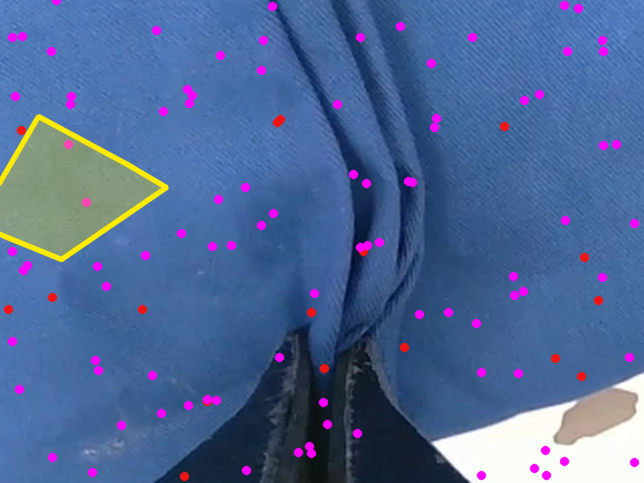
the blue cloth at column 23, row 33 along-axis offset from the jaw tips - 1.7 inches
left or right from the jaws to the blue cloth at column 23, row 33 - Left
